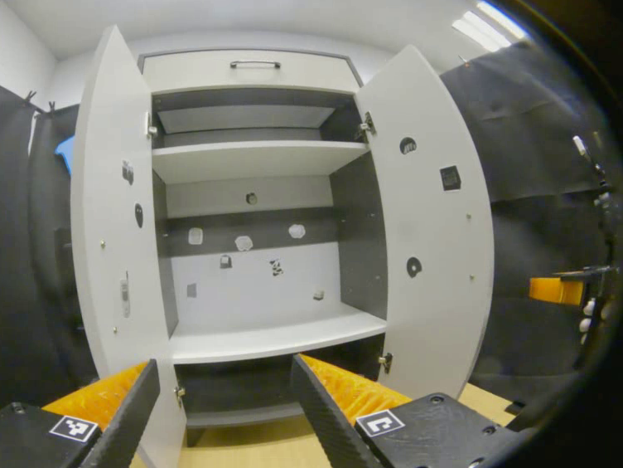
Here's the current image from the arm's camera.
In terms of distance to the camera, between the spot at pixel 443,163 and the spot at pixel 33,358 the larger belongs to the spot at pixel 33,358.
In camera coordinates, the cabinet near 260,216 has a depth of 70.8 cm.
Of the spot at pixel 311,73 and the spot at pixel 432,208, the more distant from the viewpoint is the spot at pixel 311,73.
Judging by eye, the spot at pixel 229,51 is 45.5 cm from the camera.
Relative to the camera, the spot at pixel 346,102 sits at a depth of 58.9 cm.
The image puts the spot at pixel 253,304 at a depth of 68.4 cm.
